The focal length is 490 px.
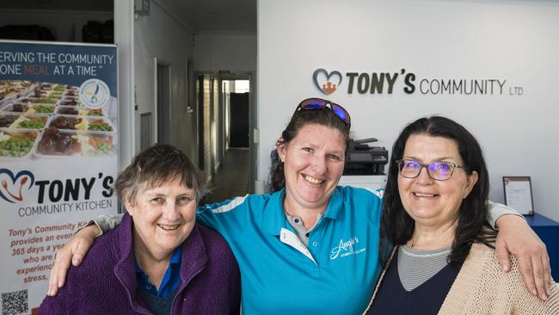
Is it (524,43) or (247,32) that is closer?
(524,43)

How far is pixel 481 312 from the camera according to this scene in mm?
1290

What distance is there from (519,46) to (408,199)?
170 inches

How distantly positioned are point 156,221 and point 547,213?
516 cm

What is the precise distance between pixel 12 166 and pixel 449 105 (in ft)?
13.5

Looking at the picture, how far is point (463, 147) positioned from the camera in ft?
4.91

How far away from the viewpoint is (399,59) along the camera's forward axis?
496 cm

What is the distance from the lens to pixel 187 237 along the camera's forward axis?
5.47 ft

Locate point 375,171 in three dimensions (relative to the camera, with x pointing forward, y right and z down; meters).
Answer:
(4.47, 0.88, 0.13)

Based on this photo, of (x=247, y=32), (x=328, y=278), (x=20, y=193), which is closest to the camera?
(x=328, y=278)

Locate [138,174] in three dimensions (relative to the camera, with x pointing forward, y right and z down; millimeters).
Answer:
(1565, -456, 54)

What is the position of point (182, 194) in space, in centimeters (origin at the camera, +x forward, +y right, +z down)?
(156, -31, 12)

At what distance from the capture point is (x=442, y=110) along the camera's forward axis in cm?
508

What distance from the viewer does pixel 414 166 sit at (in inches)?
60.3

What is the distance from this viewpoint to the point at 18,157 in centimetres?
377

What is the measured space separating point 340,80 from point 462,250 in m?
3.65

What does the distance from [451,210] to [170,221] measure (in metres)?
0.88

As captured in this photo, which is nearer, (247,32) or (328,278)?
(328,278)

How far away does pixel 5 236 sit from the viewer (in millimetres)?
3682

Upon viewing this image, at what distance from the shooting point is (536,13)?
510 cm

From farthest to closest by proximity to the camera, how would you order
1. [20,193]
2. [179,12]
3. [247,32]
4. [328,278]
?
[247,32], [179,12], [20,193], [328,278]

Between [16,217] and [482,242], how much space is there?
3491mm

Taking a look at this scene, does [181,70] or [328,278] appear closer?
[328,278]
